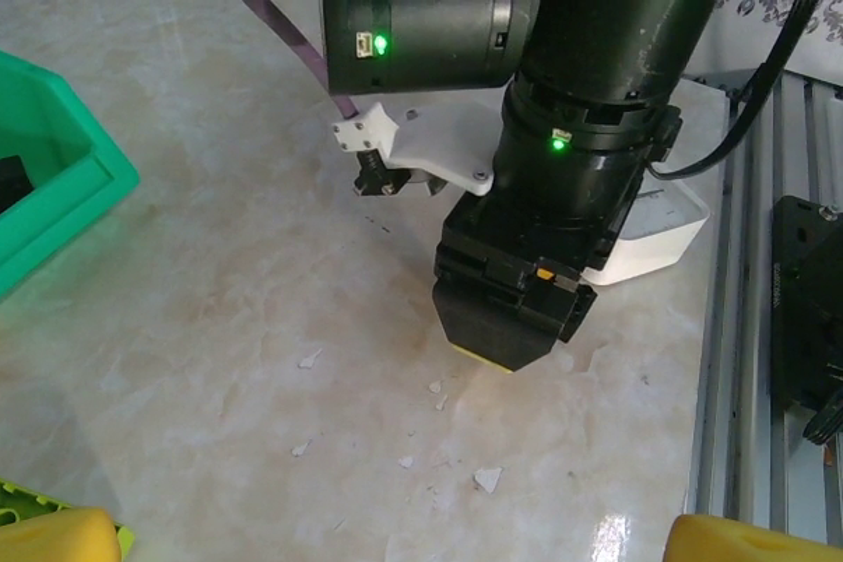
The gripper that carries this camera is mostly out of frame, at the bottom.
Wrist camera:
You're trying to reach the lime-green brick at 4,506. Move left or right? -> Pretty sure it's left.
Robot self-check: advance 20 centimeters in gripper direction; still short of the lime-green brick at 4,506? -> no
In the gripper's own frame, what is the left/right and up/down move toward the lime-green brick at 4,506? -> Shift 16.6 centimeters to the left and 9.5 centimeters down.
